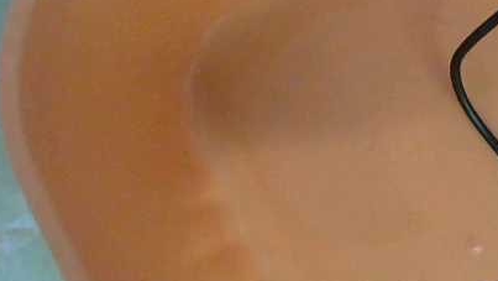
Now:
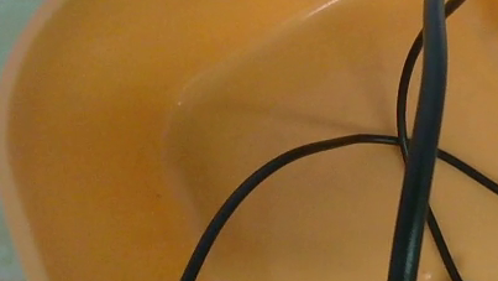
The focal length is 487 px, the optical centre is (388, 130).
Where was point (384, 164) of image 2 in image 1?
[435, 126]
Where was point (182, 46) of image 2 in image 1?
out of view
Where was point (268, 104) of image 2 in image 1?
[304, 51]
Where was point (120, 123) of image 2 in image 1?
[141, 78]
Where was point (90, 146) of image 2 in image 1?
[112, 111]
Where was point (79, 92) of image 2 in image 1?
[94, 50]
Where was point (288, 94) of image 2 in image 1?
[327, 40]
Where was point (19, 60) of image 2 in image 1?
[20, 20]
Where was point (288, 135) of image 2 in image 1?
[327, 88]
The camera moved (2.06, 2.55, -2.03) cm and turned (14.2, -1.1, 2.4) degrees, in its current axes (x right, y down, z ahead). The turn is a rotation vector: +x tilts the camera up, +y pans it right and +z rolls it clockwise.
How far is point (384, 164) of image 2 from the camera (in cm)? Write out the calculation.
Match in image 1: (435, 126)
Lens distortion: small
Corrected for the turn = (435, 126) rotated by (-14.2, 1.1, -2.4) degrees = (448, 247)
Disparity in y = 247 − 164 = 83 px
Pixels from centre = 247 − 130 = 117 px
Depth = (focal length × move down − pixels from centre × move ahead) ÷ disparity = (487 × 2.55 − 117 × (-2.03)) ÷ 83 = (1241.85 − (-237.51)) ÷ 83 = 1479.36 ÷ 83 = 17.8 cm
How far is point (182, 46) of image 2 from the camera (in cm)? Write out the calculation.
Match in image 1: out of view, so can't triangulate
Depth ≈ 17.1 cm
